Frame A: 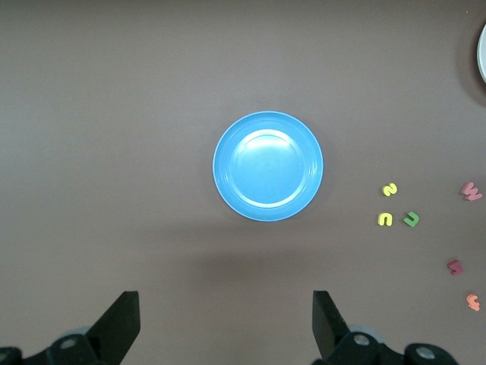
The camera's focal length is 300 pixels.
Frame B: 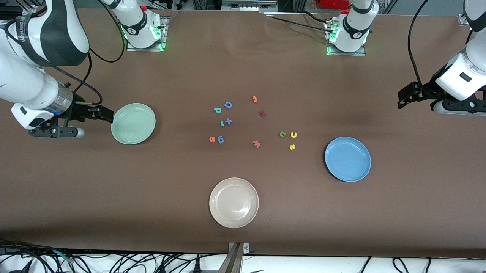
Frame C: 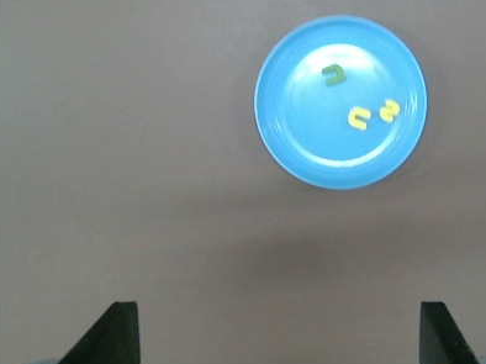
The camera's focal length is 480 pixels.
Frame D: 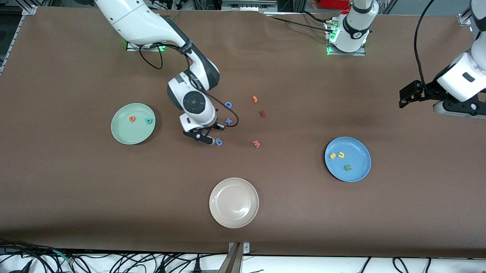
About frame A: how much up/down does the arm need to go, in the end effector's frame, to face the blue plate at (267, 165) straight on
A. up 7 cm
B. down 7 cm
A
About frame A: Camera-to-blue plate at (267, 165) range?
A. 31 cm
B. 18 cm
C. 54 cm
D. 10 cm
C
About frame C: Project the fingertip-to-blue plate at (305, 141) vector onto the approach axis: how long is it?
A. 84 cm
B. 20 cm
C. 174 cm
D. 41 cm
D
